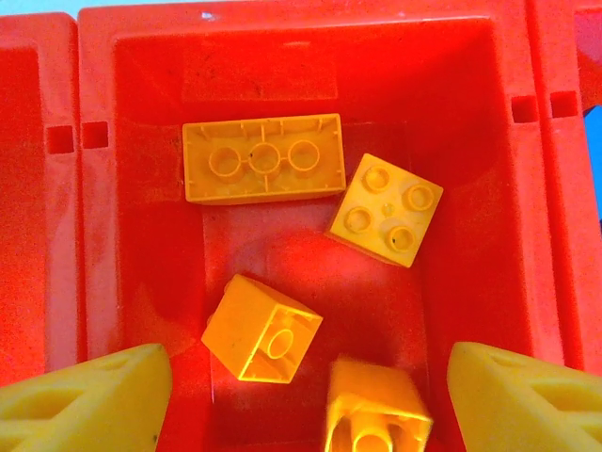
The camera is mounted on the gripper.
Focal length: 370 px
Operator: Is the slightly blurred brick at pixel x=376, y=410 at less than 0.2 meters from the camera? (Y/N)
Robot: Y
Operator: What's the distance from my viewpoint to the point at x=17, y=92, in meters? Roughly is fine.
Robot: 0.11
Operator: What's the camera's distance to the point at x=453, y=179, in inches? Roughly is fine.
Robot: 5
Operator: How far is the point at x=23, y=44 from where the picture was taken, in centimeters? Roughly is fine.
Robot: 10
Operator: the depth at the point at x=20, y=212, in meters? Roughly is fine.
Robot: 0.17
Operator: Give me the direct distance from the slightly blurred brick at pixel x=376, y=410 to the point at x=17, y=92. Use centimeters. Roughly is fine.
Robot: 15
